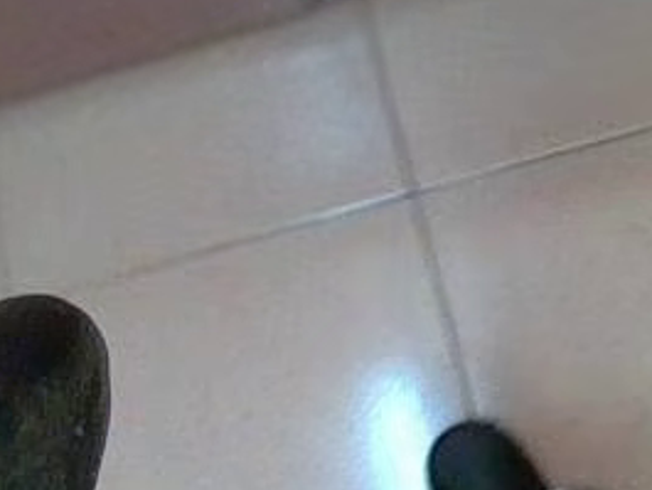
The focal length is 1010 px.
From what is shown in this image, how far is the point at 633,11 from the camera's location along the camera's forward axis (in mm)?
655

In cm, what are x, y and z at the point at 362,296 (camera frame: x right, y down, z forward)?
(2.4, 3.5, 66.1)

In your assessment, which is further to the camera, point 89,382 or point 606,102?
point 606,102

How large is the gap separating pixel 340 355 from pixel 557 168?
192 millimetres

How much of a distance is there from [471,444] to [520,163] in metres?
0.191

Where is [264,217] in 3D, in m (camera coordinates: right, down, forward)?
(-0.041, -0.018, 0.665)

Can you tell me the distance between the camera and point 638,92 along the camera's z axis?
652mm

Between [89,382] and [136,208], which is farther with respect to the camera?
[136,208]

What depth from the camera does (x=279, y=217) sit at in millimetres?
664

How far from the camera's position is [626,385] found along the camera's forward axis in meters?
0.644

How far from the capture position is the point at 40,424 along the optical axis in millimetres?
83

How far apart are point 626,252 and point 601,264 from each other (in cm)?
1.8

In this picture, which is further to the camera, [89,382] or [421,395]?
[421,395]

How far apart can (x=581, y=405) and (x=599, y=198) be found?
0.452ft

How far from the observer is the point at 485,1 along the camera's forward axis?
674 millimetres

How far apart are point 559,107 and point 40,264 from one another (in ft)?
1.227

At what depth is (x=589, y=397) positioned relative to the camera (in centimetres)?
64.8

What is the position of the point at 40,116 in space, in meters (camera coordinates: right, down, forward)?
(-0.200, -0.089, 0.697)

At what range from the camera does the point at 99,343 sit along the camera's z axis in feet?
0.343

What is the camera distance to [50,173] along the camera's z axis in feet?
2.270

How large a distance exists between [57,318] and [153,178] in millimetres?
591
